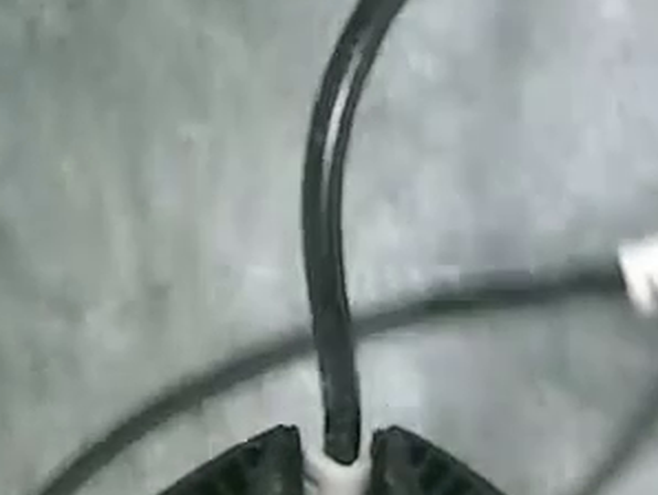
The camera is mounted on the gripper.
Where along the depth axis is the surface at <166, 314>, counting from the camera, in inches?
Roughly 6.2in
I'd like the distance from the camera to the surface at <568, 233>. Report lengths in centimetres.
Roughly 14.8cm
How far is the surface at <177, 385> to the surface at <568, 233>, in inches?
Roughly 2.6in
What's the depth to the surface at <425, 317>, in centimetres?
Roughly 15.6cm
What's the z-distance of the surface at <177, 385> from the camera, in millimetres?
Roughly 164mm
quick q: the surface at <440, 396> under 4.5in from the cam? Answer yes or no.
No
